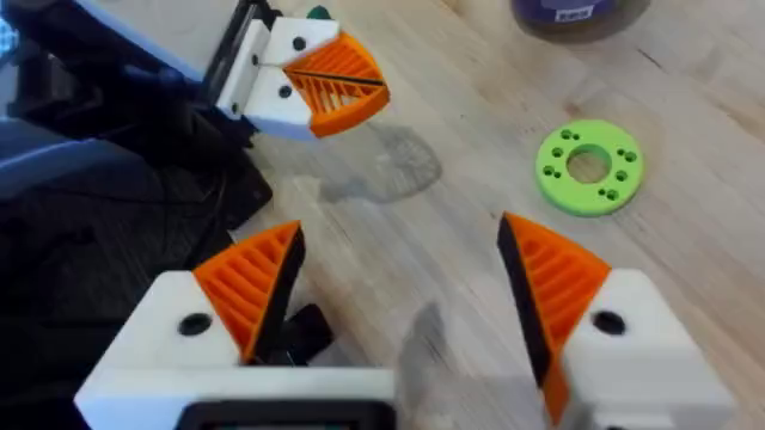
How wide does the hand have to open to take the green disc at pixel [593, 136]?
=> 9.1 centimetres.
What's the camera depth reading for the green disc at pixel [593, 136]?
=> 39.8 centimetres.
